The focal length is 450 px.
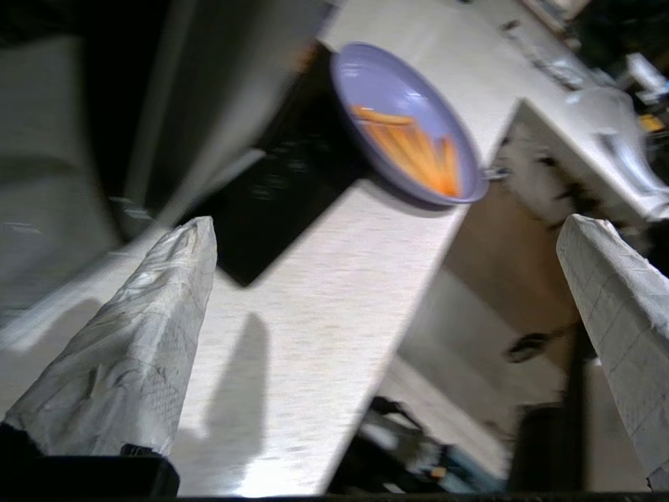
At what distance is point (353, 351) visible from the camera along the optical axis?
293 mm

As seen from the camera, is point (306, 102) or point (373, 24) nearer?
point (306, 102)

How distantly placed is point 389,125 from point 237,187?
199mm

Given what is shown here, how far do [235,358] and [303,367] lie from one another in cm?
4.2

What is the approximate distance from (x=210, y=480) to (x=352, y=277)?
0.543 feet

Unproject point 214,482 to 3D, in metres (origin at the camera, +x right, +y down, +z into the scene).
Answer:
(-0.054, 0.106, 0.206)

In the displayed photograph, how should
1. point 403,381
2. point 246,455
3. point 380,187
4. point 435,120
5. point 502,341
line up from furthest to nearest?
point 502,341 > point 403,381 > point 435,120 > point 380,187 > point 246,455

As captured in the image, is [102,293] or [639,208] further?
[639,208]

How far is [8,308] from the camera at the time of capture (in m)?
0.204

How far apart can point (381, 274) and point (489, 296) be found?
4.987ft

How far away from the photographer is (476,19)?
0.876m

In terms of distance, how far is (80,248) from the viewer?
23.5 centimetres

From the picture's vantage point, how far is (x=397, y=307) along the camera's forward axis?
0.337 m

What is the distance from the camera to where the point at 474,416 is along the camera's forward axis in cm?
140.2

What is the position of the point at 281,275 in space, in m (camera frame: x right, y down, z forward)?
(-0.034, 0.016, 0.297)

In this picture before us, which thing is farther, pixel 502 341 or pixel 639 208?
pixel 502 341

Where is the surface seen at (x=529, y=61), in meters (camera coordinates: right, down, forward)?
(0.398, -0.388, 0.913)

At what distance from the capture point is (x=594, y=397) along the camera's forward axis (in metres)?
0.476

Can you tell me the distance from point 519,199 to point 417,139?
2.037m

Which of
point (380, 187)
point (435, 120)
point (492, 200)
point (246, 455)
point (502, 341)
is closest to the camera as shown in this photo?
point (246, 455)

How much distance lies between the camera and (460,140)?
512mm

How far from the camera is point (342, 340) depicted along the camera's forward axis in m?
0.293

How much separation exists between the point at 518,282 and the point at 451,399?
74.8 cm
